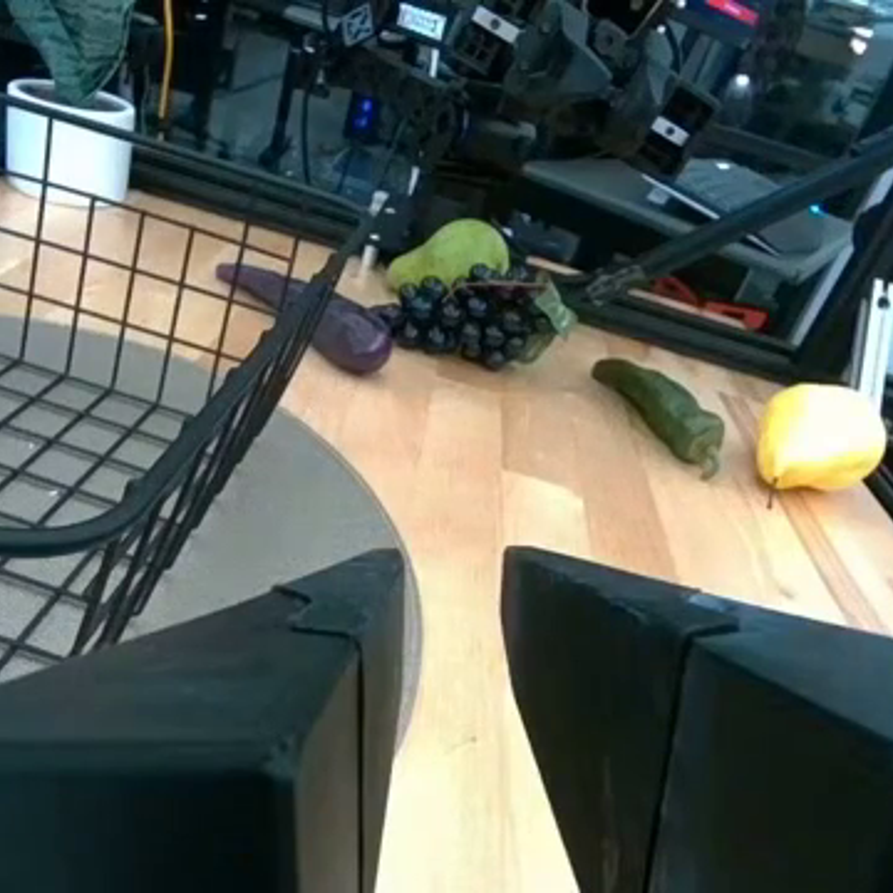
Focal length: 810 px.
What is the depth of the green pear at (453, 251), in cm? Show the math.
Actual span ≈ 9.9 cm
Opposite edges: (387, 269), (502, 238)
Span in pixels = √((502 − 387)² + (269 − 238)²) = 119 px
Depth = focal length × actual span ÷ span in pixels = 810 × 9.9 ÷ 119 = 67.4 cm
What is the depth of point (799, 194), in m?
0.681
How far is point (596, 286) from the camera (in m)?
0.750
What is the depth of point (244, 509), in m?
0.403
